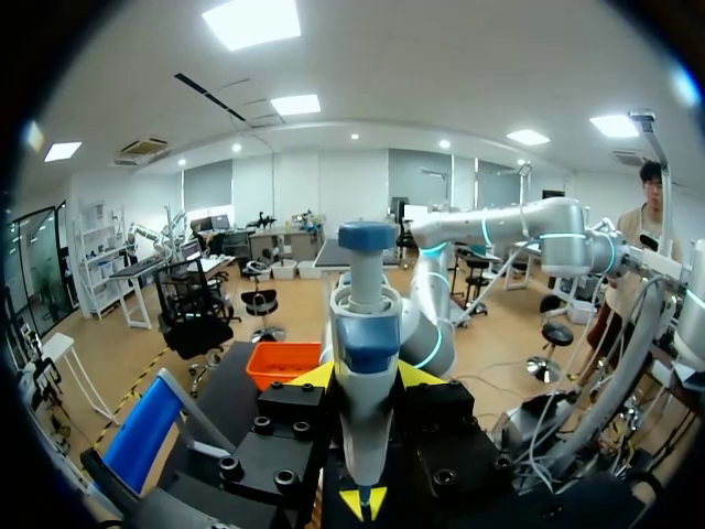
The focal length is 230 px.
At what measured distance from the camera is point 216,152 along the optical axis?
3654 mm

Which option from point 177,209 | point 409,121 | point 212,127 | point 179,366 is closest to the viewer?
point 179,366

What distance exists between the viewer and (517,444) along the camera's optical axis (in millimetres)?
719

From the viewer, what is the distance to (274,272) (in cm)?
366.0

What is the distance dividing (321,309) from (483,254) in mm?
2027

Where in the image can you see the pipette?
[364,332]

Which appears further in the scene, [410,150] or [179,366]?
[410,150]

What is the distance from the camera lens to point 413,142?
14.079ft

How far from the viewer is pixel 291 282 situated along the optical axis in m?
3.628

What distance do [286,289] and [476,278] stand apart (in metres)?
2.647

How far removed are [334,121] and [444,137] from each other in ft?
6.727

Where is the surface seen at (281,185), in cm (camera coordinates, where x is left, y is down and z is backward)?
(184.1, -201.8, -478.0)

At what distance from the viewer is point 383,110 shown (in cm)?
282.9

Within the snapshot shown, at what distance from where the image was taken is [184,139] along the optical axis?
2.546 m

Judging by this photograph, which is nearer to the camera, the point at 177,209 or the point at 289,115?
the point at 289,115

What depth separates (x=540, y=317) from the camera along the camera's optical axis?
2.372 meters

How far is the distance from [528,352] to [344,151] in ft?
16.557

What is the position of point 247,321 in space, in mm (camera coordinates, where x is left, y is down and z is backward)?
(1340, 534, -2439)
